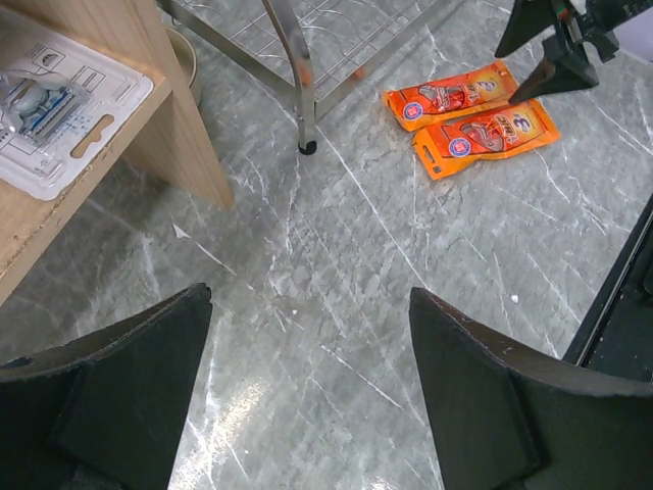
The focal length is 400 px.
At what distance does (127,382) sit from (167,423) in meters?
0.030

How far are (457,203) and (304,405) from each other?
290 millimetres

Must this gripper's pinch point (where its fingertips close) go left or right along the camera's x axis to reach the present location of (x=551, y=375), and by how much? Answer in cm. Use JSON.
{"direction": "right", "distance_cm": 4.7}

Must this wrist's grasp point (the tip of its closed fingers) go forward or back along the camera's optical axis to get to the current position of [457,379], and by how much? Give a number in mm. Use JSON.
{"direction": "back", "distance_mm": 53}

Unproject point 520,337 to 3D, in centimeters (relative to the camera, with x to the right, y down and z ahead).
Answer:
(21.1, 9.7, 42.8)

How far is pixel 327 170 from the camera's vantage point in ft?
1.614

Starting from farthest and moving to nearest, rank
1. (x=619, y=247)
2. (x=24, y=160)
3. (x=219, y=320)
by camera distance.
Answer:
(x=619, y=247) → (x=219, y=320) → (x=24, y=160)

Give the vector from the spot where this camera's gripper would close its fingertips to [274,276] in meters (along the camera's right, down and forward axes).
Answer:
(-0.050, 0.014, 0.294)

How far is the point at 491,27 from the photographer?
584 millimetres

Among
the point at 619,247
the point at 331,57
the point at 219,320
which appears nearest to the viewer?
the point at 219,320

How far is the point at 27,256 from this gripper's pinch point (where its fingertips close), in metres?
0.183

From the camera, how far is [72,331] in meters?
0.417

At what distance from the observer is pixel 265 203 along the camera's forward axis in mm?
475

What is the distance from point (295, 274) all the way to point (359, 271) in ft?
0.236

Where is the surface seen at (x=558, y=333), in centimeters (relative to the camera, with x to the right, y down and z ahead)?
(25.4, 9.3, 43.0)

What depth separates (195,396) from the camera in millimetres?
398

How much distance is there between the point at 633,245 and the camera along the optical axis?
1.536ft

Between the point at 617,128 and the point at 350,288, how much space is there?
42.6cm

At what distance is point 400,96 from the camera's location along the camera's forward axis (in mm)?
511

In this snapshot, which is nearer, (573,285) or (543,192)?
(573,285)

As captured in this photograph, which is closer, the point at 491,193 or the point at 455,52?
the point at 491,193

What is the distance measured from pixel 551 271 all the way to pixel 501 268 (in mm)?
59

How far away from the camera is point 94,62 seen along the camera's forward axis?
265 mm

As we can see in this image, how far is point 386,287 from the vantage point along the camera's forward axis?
0.443m

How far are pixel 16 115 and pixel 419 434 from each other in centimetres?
41.6

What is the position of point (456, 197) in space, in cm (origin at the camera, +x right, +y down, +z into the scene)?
(16.0, -6.1, 48.4)

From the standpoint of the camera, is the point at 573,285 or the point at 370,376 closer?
the point at 370,376
